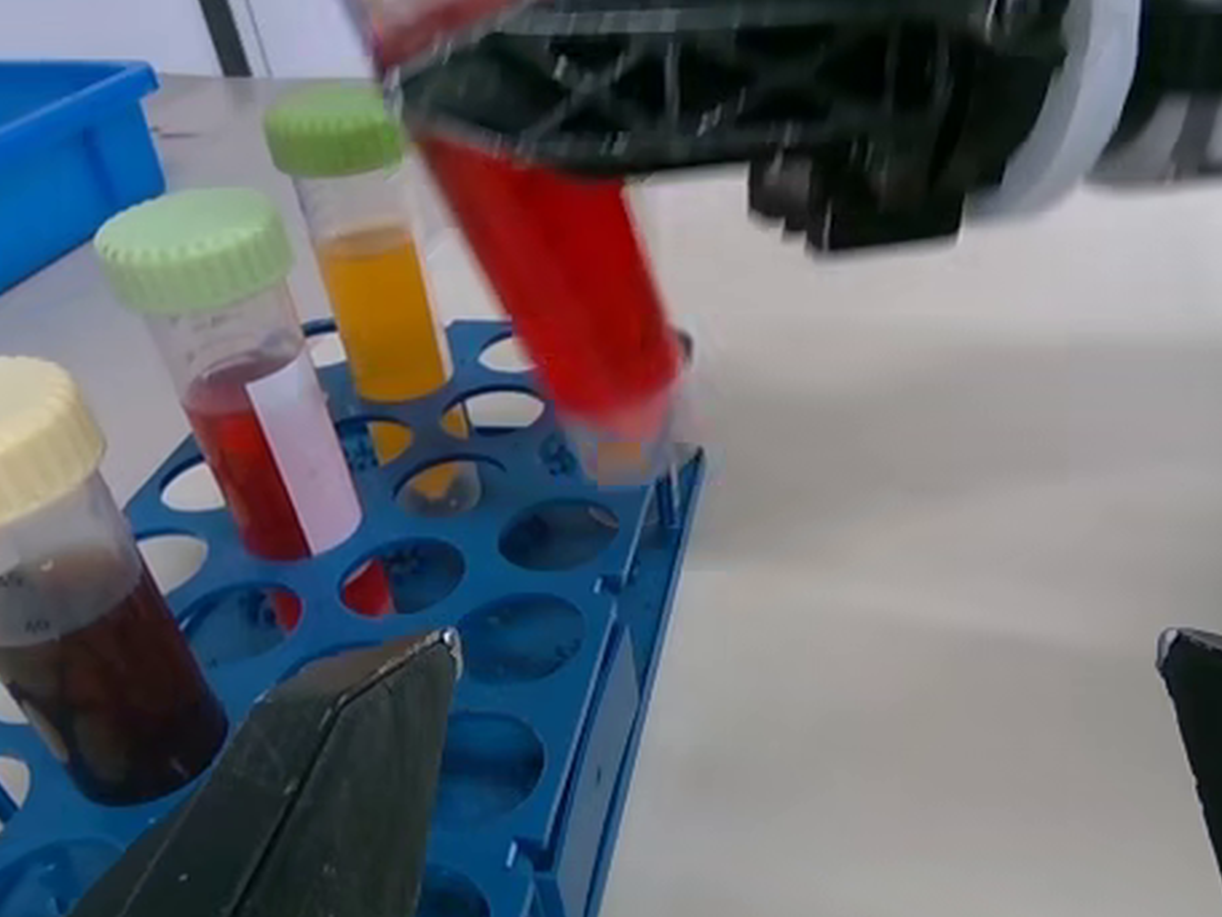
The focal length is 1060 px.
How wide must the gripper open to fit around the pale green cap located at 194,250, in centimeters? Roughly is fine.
3 cm

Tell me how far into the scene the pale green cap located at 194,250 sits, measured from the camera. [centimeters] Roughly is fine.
19 cm

